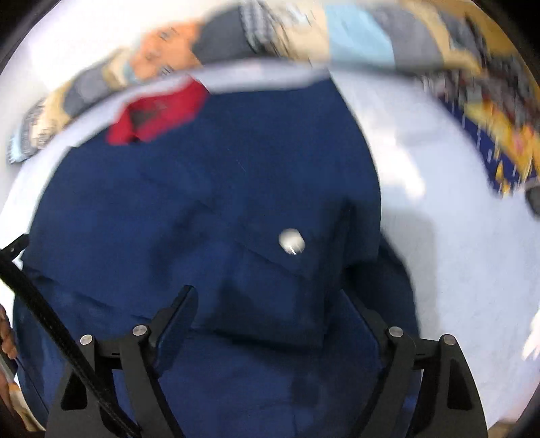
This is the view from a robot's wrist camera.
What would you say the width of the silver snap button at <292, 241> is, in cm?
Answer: 1.5 cm
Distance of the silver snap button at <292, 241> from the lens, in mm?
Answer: 137 mm
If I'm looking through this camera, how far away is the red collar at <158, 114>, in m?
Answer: 0.247 m
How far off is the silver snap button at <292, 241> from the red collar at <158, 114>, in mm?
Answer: 278 mm
